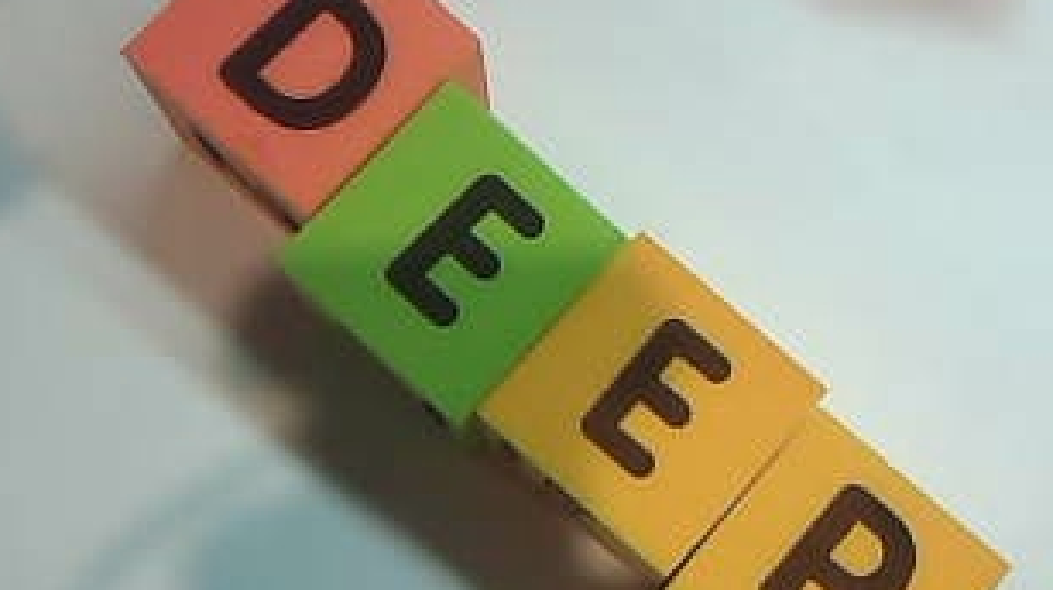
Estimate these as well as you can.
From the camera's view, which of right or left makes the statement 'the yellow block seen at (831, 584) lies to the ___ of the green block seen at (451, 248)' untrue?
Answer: left
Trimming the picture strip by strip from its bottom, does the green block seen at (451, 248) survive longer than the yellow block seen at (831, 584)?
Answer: yes
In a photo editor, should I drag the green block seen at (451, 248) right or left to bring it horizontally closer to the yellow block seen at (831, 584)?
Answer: right
